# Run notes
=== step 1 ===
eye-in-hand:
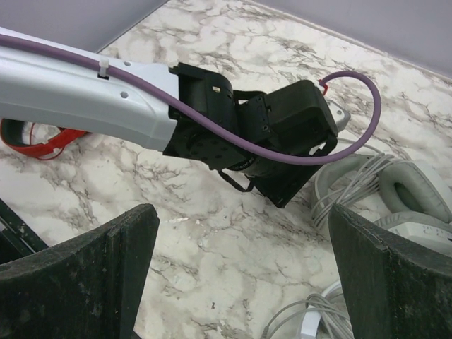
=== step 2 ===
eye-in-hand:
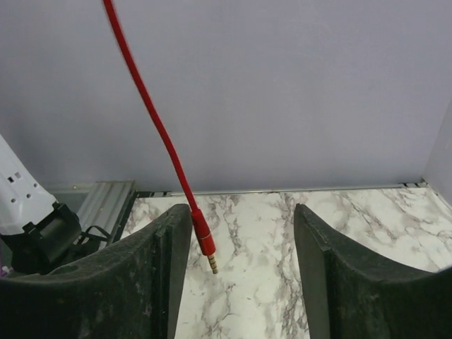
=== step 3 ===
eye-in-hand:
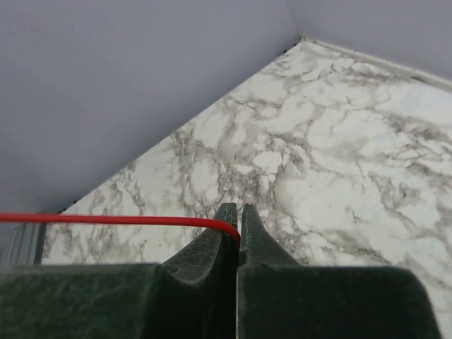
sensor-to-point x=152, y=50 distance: 65.1 cm
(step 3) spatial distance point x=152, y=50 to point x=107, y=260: 41.9 cm
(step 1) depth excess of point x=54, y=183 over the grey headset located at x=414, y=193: 18.8 cm
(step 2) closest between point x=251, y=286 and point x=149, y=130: Point x=251, y=286
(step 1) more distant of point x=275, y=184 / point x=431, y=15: Point x=431, y=15
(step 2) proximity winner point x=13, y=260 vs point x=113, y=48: Point x=13, y=260
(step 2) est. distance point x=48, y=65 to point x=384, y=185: 80.8 cm
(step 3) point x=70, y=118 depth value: 66.4 cm
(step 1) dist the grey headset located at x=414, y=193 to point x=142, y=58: 63.5 cm
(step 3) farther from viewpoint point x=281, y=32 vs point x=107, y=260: Point x=281, y=32
